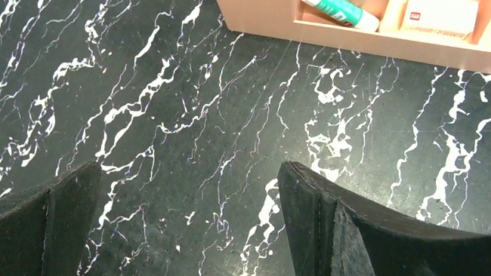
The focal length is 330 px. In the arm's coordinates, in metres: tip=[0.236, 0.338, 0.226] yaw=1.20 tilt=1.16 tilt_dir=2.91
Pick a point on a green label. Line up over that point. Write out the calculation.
Green label: at (334, 5)
Going straight down, the gripper lands at: (256, 193)
Error right in the picture ≈ 0.090 m
Error up in the picture ≈ 0.166 m
Picture right, in the arm's axes = (cos(yaw), sin(yaw)) = (cos(1.20), sin(1.20)) = (0.362, 0.932)
Picture up, in the arm's axes = (-sin(yaw), cos(yaw)) = (-0.932, 0.362)
Move = error right * picture right + error up * picture up = 0.090 * (0.362, 0.932) + 0.166 * (-0.932, 0.362) = (-0.122, 0.144) m
New position = tip + move = (0.236, 0.338) + (-0.122, 0.144) = (0.114, 0.482) m
Distance to move = sqrt((-0.122)^2 + 0.144^2) = 0.189 m
Lined up before the move (within 0.02 m)? 0.189 >= 0.02, so no
